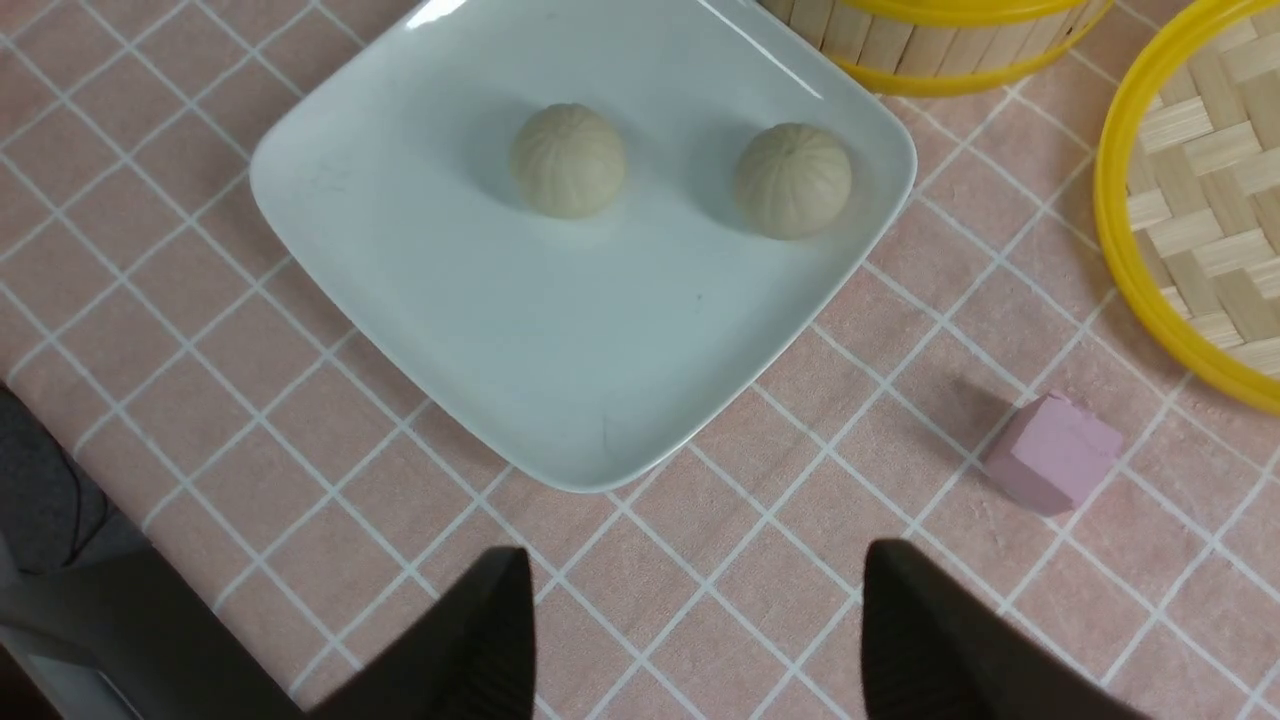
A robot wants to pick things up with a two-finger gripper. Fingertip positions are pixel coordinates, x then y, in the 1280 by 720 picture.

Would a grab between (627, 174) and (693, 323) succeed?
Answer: No

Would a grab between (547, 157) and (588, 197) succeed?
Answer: No

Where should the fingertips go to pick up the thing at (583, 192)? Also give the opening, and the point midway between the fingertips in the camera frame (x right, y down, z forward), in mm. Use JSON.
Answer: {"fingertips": [[490, 189], [648, 161]], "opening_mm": 75, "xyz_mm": [-42, -94, 423]}

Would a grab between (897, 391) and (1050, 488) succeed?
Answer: No

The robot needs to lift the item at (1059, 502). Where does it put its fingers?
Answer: [[980, 419], [1101, 501]]

